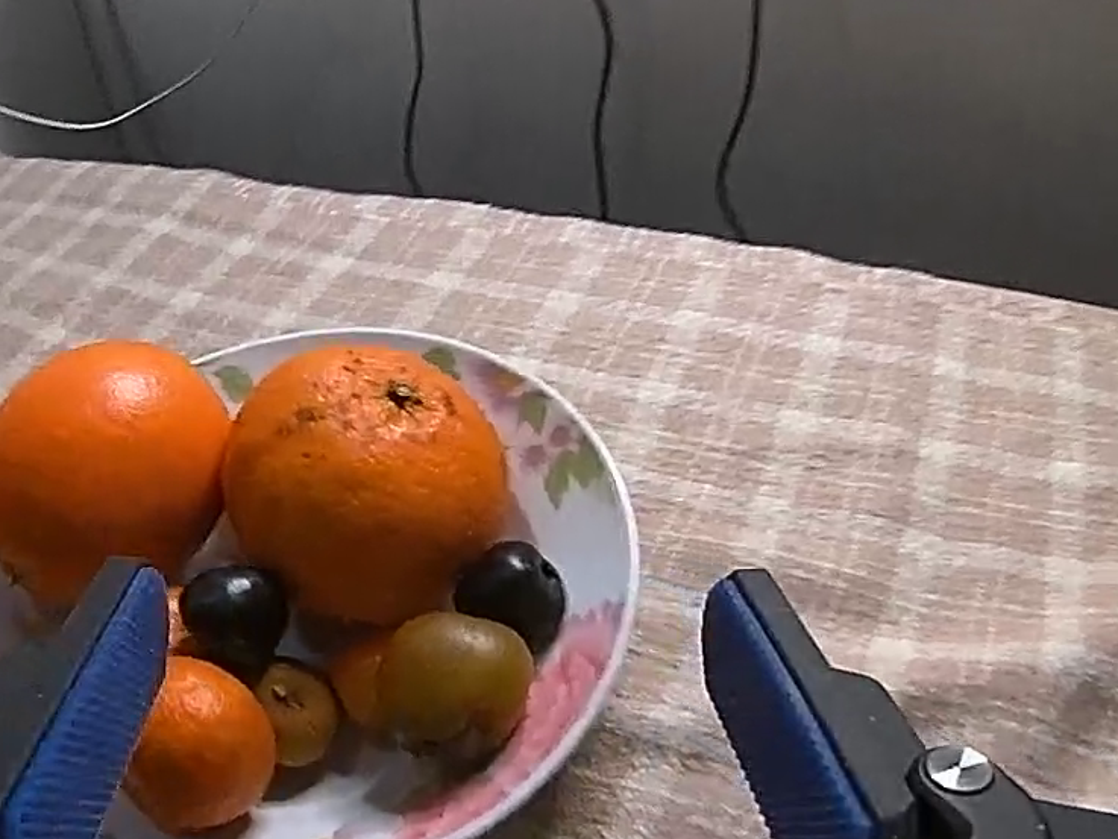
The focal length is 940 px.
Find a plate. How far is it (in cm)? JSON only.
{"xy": [384, 813], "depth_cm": 18.1}
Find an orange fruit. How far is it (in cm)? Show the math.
Pixel: (366, 471)
Endpoints: (253, 390), (461, 565)
Span in the image = √((461 − 253)² + (565 − 390)²) = 272 px
True span ≈ 6.5 cm
Distance from the camera = focal length × true span / span in the image = 940 × 6.5 / 272 = 22.5 cm
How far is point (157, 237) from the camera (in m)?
0.414
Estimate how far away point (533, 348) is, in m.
0.322
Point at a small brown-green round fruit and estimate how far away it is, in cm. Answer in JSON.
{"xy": [451, 669], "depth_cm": 18.0}
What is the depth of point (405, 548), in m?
0.205
